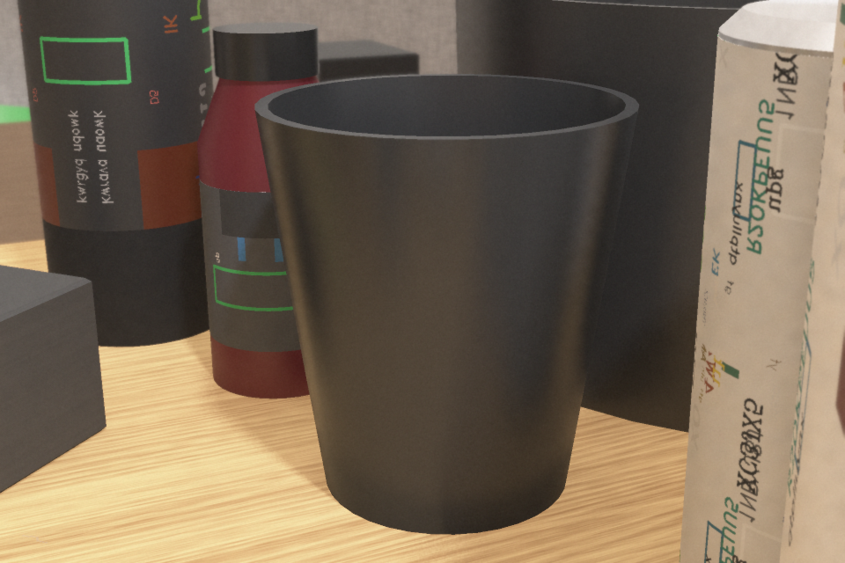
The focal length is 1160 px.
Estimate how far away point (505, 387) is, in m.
0.256
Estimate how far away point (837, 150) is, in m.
0.165
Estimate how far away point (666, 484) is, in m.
0.293
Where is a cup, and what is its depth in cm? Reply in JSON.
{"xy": [446, 281], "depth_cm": 24.2}
